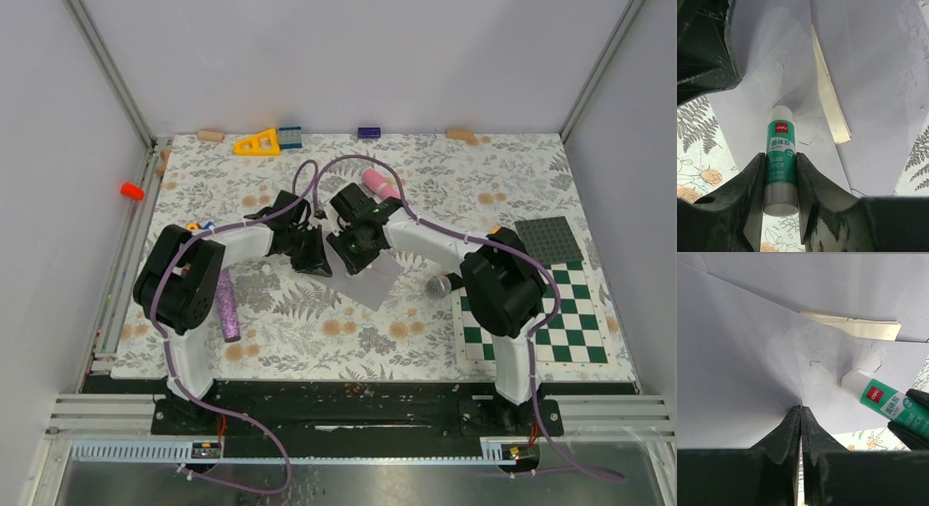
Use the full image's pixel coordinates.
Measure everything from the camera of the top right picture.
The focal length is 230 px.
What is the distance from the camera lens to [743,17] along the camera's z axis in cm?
14.7

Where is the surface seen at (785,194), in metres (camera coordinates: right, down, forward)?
(-0.009, 0.036, 0.119)

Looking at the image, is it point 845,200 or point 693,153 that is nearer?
point 845,200

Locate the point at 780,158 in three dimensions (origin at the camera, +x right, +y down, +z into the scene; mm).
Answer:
(-13, 19, 131)

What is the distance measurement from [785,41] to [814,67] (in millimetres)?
27

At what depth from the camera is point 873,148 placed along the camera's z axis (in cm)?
19.3

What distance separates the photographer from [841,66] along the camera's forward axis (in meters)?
0.163

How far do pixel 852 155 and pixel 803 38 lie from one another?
4.02 inches

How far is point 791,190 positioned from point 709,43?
0.275 ft

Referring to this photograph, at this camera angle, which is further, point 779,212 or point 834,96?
point 834,96

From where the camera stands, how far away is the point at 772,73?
16.3cm

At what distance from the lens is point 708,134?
0.183 meters

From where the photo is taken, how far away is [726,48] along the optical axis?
10.4 cm

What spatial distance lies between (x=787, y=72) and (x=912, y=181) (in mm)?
147

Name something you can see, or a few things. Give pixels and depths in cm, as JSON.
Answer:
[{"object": "green-and-white glue stick", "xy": [782, 149], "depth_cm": 13.6}]

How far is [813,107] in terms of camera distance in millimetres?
176

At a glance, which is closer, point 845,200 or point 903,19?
point 845,200

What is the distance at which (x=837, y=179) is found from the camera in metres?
0.206
